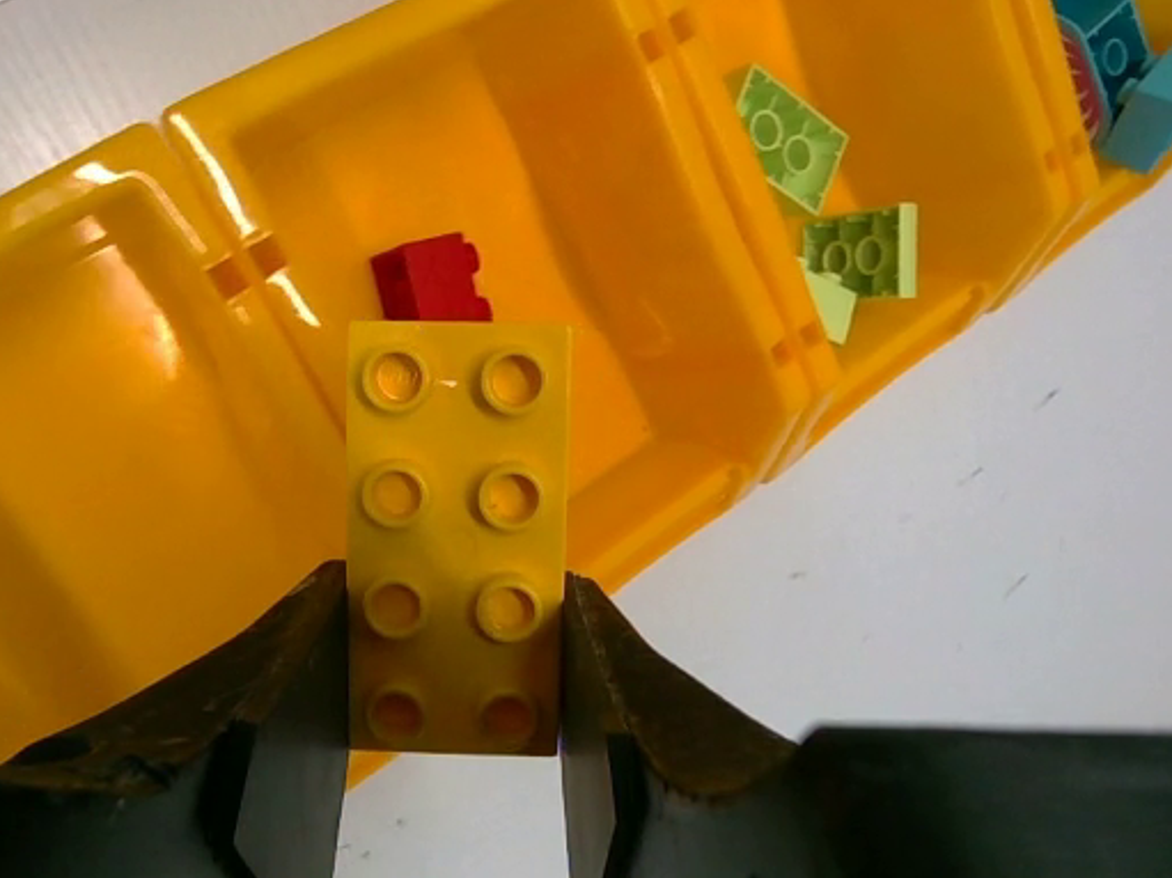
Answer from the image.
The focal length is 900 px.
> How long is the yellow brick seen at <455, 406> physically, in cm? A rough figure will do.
It's 6 centimeters long.
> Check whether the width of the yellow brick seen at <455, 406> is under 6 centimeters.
Yes.
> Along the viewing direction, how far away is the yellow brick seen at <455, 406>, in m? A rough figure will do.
Roughly 0.13 meters from the viewpoint.
